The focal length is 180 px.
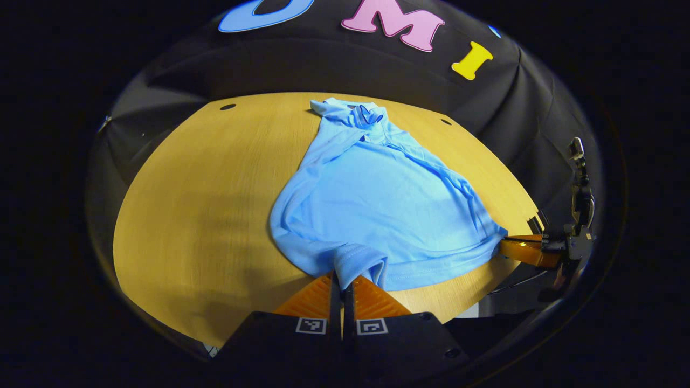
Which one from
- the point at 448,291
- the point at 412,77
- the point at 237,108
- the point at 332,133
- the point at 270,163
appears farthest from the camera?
the point at 412,77

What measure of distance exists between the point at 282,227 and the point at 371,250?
97 millimetres

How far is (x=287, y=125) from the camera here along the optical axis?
12.73 inches

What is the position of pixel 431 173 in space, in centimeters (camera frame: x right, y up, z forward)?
(16.2, 4.9, 28.7)

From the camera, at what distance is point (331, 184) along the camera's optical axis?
9.06 inches

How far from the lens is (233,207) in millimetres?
181

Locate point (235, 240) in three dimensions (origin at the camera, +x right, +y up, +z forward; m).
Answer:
(-0.117, -0.054, 0.156)

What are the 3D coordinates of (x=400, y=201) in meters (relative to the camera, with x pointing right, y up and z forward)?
(0.079, -0.008, 0.231)

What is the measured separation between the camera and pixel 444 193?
0.852ft

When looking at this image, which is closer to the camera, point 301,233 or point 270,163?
point 301,233

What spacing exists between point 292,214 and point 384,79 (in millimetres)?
635

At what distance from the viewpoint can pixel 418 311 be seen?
133 millimetres

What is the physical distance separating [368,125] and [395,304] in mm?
318

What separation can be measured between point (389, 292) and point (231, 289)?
0.529 feet

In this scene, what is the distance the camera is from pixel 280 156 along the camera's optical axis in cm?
25.5

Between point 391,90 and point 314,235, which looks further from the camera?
point 391,90

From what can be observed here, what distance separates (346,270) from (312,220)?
8.4 cm

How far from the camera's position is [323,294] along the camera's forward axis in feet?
0.322

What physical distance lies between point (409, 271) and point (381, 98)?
2.283 feet

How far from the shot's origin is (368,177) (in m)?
0.251

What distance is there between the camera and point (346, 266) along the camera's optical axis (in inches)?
5.21

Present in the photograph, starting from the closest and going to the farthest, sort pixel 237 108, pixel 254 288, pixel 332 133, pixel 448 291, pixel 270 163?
pixel 254 288 < pixel 448 291 < pixel 270 163 < pixel 332 133 < pixel 237 108

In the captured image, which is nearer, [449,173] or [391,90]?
[449,173]
